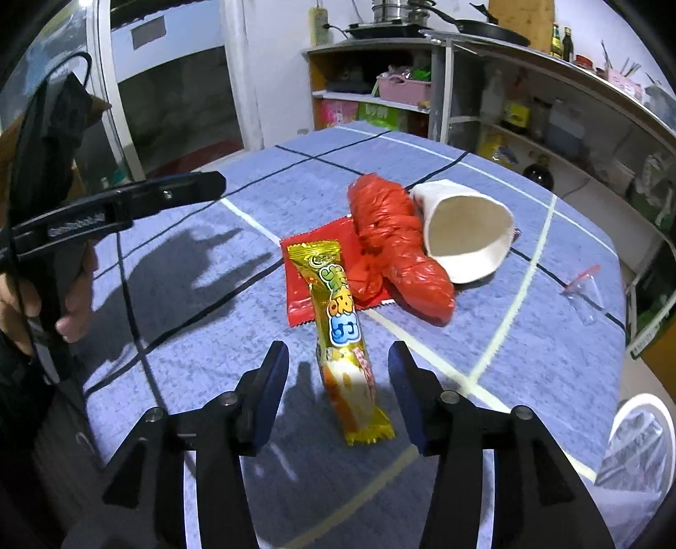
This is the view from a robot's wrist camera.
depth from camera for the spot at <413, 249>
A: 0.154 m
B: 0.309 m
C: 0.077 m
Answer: A
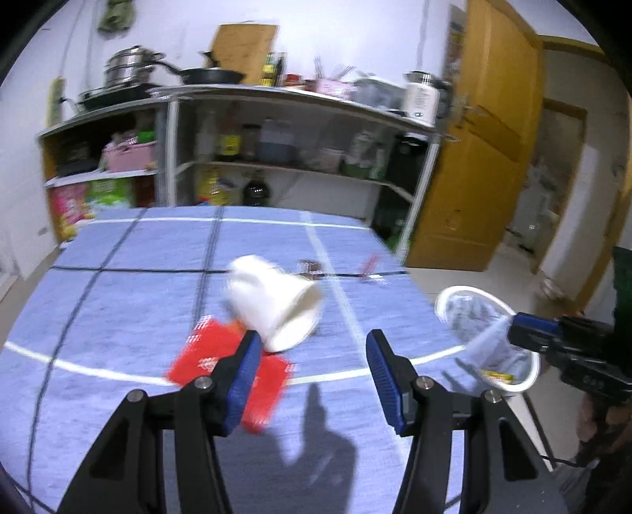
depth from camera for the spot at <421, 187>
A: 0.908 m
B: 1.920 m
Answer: A
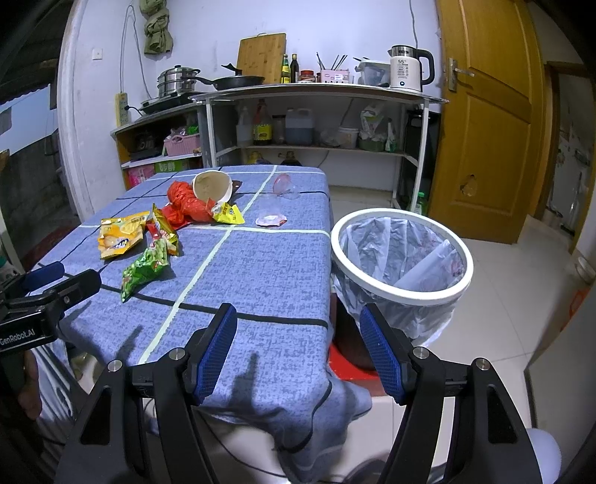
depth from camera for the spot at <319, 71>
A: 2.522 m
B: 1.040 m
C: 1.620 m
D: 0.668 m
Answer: B
